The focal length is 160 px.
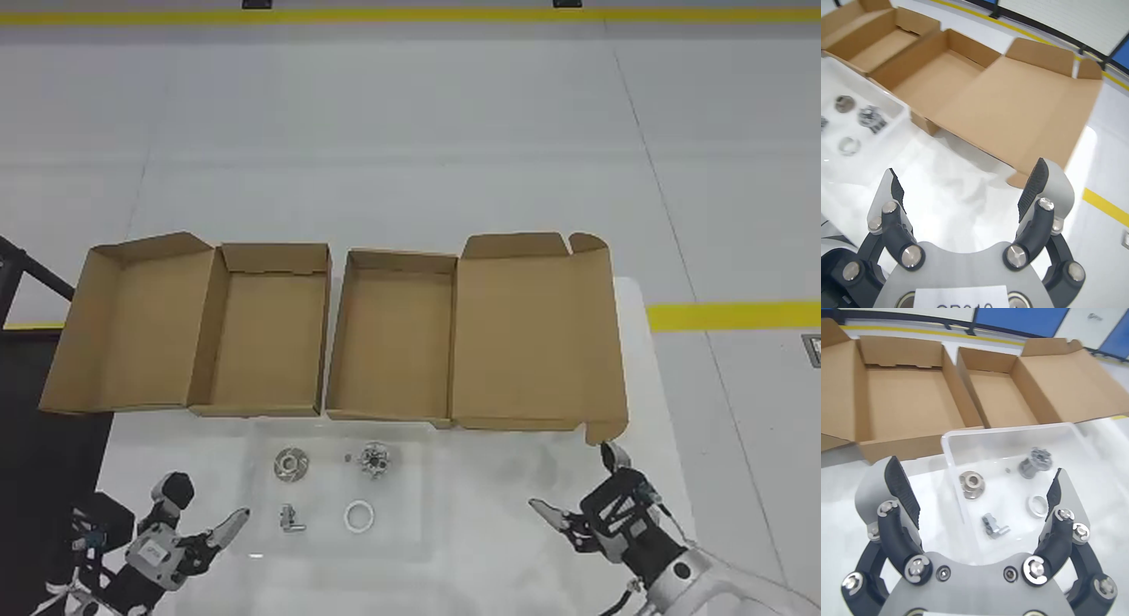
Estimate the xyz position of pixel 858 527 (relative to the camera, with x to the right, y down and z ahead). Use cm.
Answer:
(-18.7, 10.4, 24.3)

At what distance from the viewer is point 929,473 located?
31.5 cm

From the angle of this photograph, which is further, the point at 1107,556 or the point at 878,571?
the point at 1107,556

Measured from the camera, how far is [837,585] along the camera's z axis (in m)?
0.201

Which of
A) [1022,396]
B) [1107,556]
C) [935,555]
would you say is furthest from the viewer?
[1022,396]

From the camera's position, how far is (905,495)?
9.9cm

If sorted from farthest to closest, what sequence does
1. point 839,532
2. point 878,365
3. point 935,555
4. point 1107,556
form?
point 878,365 > point 1107,556 > point 839,532 > point 935,555

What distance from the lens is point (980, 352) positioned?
18.99 inches

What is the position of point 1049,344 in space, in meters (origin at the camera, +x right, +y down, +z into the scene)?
(0.248, -0.392, 0.520)

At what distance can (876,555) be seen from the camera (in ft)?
0.257

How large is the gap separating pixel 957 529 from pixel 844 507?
0.631 feet

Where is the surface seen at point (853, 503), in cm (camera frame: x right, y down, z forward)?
(-20.5, 7.1, 25.7)

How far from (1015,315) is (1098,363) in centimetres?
153.8

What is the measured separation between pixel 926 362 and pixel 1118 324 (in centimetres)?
298.7

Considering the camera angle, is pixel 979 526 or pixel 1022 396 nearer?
pixel 979 526

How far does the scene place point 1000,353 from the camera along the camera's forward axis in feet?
1.648

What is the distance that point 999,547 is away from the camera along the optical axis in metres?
0.278

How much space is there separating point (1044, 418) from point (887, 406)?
1.349 ft

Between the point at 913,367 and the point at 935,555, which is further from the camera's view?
the point at 913,367

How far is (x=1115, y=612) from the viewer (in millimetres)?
267

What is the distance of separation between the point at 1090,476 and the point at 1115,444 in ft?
1.028

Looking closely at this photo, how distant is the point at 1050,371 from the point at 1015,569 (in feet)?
1.948

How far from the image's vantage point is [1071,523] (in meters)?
0.078
